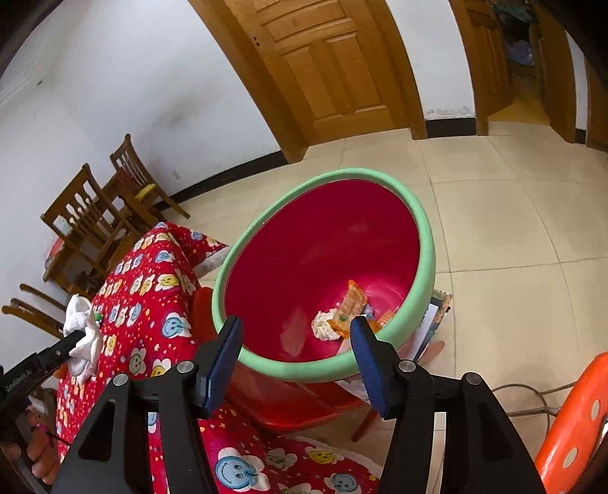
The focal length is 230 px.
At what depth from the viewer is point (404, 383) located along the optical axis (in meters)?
0.065

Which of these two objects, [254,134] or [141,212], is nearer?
[141,212]

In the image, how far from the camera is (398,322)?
15.5 centimetres

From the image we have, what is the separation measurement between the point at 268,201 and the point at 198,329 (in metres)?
1.243

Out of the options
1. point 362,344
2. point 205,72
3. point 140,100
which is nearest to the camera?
point 362,344

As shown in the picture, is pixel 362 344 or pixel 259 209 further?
pixel 259 209

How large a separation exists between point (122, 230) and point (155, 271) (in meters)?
1.296

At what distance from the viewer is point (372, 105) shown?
127.1 cm

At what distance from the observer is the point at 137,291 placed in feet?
0.986

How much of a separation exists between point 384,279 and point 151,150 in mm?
2270

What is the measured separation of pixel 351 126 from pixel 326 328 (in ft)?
4.999

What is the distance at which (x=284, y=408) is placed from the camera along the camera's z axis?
23.6 centimetres

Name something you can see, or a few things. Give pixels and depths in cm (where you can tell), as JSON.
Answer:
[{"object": "white cloth", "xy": [82, 323]}, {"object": "orange stool", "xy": [570, 418]}, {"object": "red seat", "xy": [289, 403], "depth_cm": 25.7}, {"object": "white wad", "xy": [325, 325], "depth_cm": 40.9}]

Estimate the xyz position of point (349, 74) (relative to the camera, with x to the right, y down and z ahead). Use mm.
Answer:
(320, -1188, 1130)

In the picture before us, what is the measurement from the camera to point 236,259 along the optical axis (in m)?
0.302

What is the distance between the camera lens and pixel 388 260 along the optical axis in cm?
35.3

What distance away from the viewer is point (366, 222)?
1.028ft

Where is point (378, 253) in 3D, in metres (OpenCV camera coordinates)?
(0.126, -0.011, 0.358)
